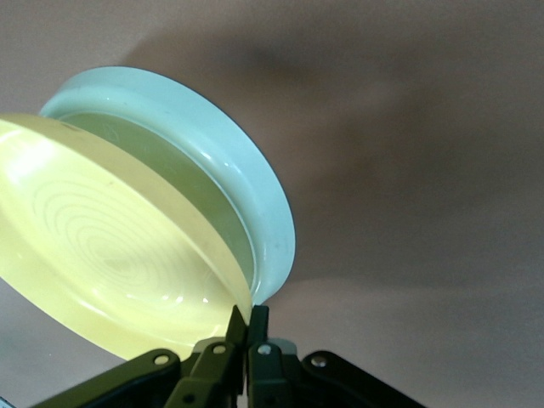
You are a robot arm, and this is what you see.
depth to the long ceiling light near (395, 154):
Not in the image.
the green plate near (213, 144) depth value:
15 cm.
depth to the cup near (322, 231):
Cup not found.
